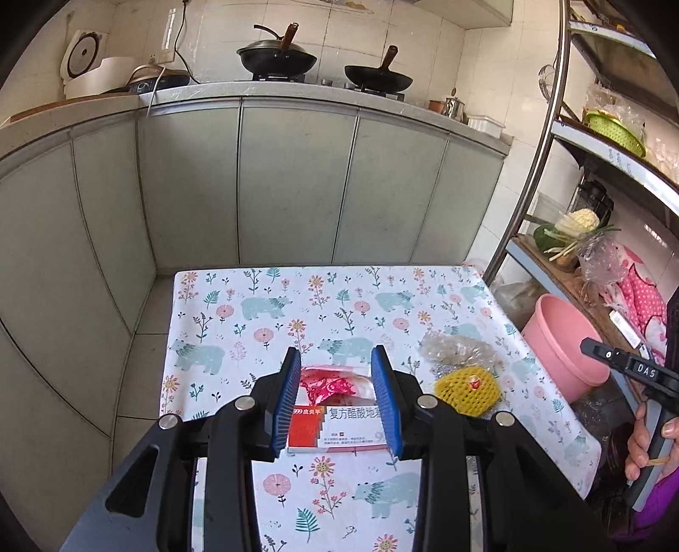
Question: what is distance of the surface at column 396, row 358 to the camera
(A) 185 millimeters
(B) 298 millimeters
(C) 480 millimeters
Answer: (B)

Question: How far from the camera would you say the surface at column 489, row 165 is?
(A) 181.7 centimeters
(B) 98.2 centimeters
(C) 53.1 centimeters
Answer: (B)

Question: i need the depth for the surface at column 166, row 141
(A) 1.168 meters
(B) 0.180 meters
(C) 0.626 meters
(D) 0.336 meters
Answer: (C)

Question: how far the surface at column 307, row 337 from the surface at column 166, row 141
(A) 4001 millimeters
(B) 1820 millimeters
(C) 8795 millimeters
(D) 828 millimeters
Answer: (D)

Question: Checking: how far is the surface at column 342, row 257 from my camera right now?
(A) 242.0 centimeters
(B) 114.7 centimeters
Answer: (B)

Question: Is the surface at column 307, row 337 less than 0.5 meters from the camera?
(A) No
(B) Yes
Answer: (B)

